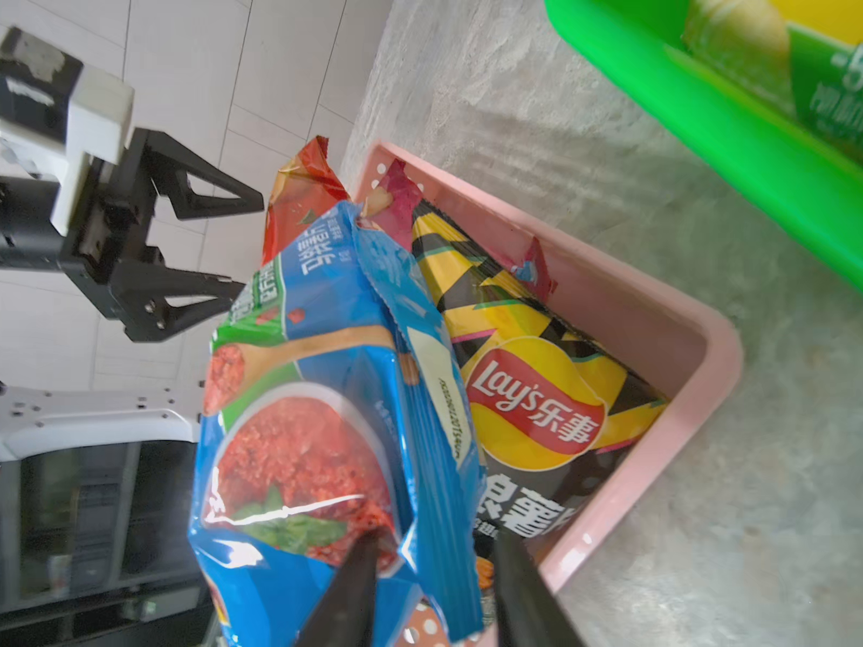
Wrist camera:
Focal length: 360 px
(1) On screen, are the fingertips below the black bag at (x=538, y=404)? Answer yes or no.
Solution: yes
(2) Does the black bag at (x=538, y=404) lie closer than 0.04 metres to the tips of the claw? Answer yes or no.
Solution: no
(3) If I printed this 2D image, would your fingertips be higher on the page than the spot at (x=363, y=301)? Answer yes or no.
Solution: no
